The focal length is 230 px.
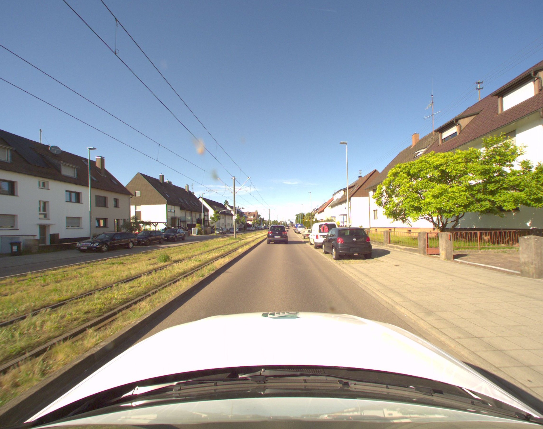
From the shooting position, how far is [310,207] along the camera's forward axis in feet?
165

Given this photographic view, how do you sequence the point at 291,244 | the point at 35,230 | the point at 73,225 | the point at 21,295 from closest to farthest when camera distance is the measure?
the point at 21,295
the point at 291,244
the point at 35,230
the point at 73,225

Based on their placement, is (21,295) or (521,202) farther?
(521,202)

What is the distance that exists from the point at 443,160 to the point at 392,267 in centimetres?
577

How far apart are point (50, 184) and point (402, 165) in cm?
3113

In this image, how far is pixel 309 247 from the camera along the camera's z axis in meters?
17.3

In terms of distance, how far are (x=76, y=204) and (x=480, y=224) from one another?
120 feet

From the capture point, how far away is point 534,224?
10.7 metres

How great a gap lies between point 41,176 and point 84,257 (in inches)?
521

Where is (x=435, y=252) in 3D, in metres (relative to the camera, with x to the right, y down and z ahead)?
(6.97, 1.58, 9.56)

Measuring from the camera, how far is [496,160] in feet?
29.2

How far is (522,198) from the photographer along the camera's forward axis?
810 centimetres

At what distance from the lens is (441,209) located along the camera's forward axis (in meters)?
10.1

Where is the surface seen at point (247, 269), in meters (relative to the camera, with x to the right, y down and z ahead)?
(-0.87, 2.00, 8.47)

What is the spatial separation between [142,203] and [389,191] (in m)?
46.0

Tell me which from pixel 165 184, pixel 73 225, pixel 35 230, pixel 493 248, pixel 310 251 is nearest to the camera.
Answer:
pixel 493 248

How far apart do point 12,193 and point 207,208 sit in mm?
55243

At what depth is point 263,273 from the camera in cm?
758

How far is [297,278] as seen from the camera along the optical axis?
671 centimetres

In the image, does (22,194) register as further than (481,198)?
Yes

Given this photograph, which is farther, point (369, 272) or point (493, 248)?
point (493, 248)

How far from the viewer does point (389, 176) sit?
1229 cm

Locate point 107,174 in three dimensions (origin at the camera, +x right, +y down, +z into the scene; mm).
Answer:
(-24257, -5756, 35127)
